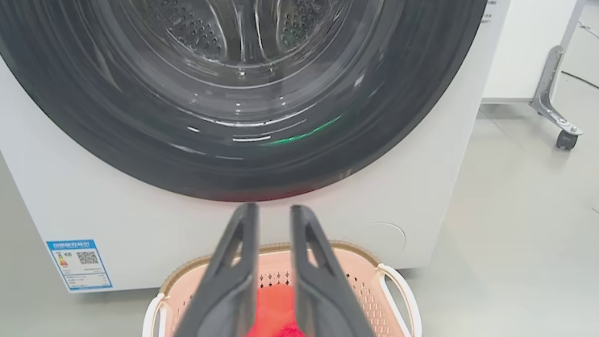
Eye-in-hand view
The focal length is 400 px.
Question: How far does pixel (505, 91) lie from the point of view of this shot in cm? Reply in plain English.
Answer: Approximately 111.4 cm.

Question: So how far away from us is pixel (365, 146) in this picture in cm? Reply in plain English.
Answer: 43.3 cm, roughly.

Question: Between pixel (522, 63) and pixel (176, 217), which is nearer the lens? Reply in plain English.
Answer: Pixel (176, 217), it seems.

Question: Depth reading at pixel (13, 222) in cm? Reply in plain English.
Answer: 70.0 cm or so.

Question: How far does pixel (554, 314) lie from the point of view of this shot in cm? Reply in plain English.
Answer: I'd estimate 61.4 cm.

